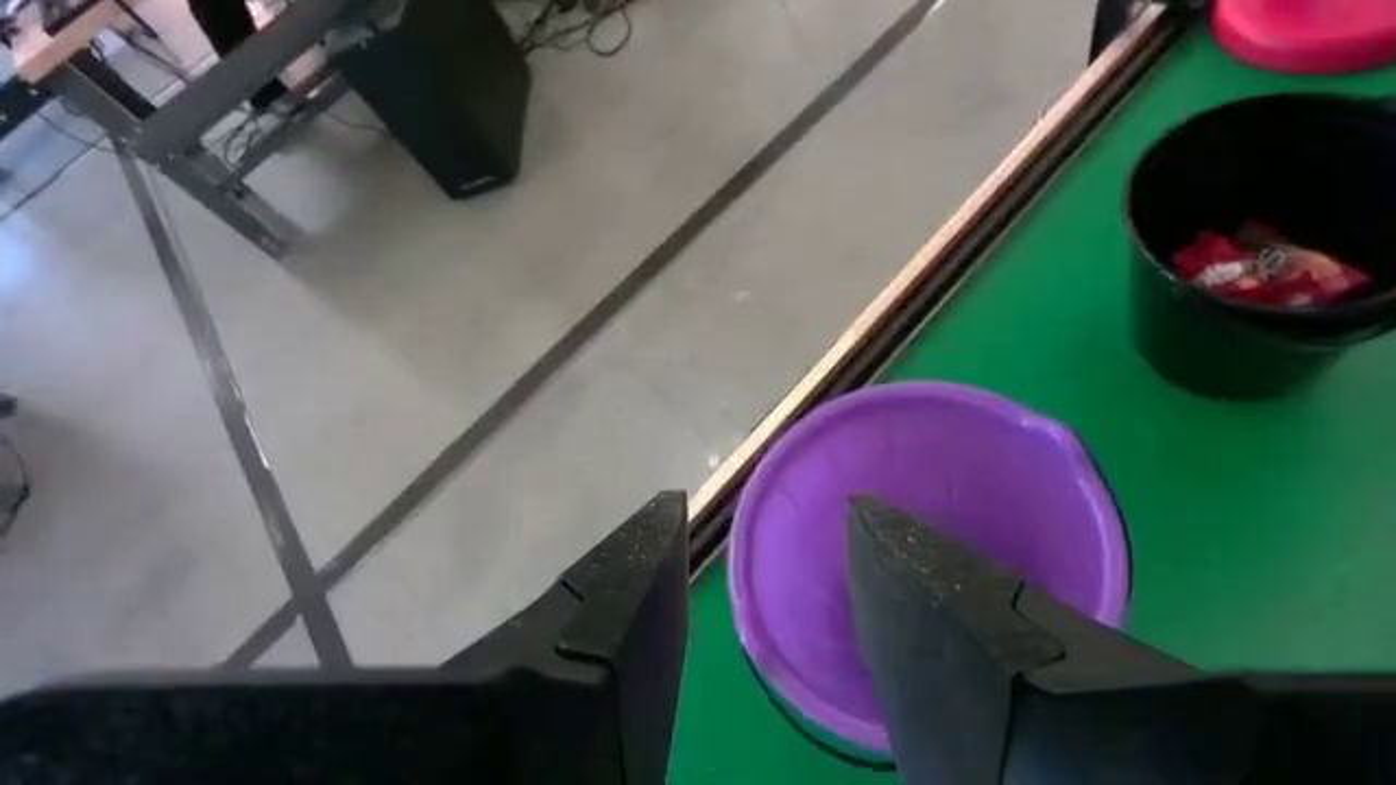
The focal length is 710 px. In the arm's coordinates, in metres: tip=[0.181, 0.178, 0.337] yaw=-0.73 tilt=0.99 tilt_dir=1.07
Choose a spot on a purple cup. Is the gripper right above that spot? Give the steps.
Purple cup: pixel (932, 445)
Where the gripper would land: (940, 775)
Gap right in the picture ≈ 0.029 m
Gap up in the picture ≈ 0.143 m
Picture right, in the arm's axes = (cos(yaw), sin(yaw)) = (cos(-0.73), sin(-0.73)) = (0.745, -0.667)
Picture up, in the arm's axes = (-sin(yaw), cos(yaw)) = (0.667, 0.745)
Move = gap right × picture right + gap up × picture up = 0.029 × (0.745, -0.667) + 0.143 × (0.667, 0.745) = (0.117, 0.087) m
Goal = tip + move = (0.181, 0.178) + (0.117, 0.087) = (0.298, 0.265) m
Distance to move = √(0.117² + 0.087²) = 0.146 m
Lined up (within 0.02 m)? 0.146 ≥ 0.02, so no
